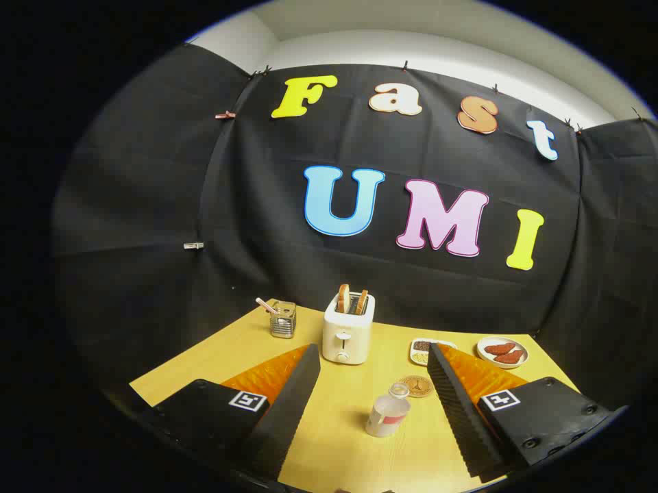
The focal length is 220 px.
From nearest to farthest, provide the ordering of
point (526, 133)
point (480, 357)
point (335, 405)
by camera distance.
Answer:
point (335, 405) < point (480, 357) < point (526, 133)

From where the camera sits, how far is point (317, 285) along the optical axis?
2.980 ft

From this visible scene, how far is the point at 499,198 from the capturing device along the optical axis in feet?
2.368

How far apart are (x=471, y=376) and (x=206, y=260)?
1136 millimetres

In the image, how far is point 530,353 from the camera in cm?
45.1

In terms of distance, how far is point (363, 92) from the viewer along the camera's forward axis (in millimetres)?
809

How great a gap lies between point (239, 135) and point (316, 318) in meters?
1.050

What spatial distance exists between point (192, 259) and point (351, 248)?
745mm

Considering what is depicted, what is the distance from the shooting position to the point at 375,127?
32.06 inches

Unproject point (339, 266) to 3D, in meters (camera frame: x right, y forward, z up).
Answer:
(0.041, 0.892, -0.092)

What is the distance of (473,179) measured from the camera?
0.742 meters

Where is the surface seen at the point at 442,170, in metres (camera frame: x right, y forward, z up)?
(0.437, 0.770, 0.363)

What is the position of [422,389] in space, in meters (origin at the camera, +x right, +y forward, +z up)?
(0.199, 0.391, -0.392)

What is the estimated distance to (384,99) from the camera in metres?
0.791

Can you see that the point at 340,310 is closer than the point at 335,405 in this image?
No

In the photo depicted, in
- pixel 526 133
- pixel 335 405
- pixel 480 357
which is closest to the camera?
pixel 335 405

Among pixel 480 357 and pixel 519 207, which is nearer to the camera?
pixel 480 357

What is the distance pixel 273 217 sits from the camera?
2.995ft

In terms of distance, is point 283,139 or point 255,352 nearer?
point 255,352

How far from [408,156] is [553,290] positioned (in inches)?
40.96

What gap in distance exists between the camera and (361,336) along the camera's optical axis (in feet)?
1.622

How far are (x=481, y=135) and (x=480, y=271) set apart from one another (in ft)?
2.341

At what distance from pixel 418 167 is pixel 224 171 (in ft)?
2.929
